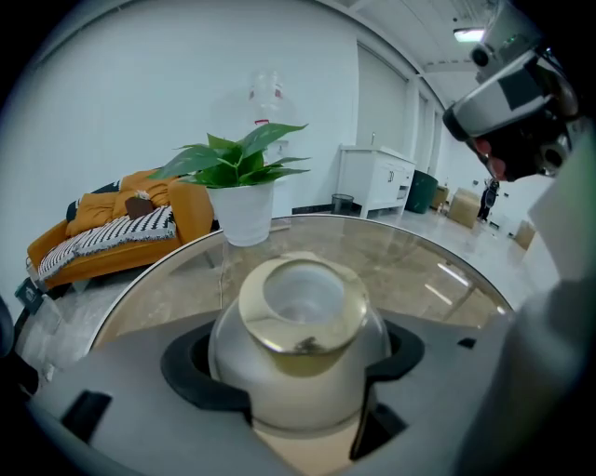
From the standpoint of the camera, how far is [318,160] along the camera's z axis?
1433mm

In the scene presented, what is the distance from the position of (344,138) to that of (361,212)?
2.971ft

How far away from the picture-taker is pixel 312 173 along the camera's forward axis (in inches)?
58.21

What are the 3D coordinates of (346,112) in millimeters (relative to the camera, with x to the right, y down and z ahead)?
(564, -1461, 1266)

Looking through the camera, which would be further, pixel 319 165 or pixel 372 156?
pixel 319 165

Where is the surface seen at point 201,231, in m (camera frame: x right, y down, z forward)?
(-0.588, -0.044, 0.759)

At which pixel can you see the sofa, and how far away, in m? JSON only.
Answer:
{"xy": [185, 215], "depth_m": 0.576}

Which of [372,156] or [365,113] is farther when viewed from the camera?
[365,113]

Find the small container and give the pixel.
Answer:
(299, 353)

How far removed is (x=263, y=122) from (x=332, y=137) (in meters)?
0.87

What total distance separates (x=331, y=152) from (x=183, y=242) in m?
1.63

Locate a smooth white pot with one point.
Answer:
[241, 215]

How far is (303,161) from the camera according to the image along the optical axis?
136.6 cm

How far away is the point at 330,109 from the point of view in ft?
3.89

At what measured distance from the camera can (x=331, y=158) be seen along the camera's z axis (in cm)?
148.3

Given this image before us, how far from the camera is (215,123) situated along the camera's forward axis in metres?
0.88

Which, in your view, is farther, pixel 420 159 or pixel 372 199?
pixel 420 159

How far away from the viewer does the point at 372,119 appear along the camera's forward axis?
1.58 m

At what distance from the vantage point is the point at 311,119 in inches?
46.42

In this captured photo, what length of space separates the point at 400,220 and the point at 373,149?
3.534ft
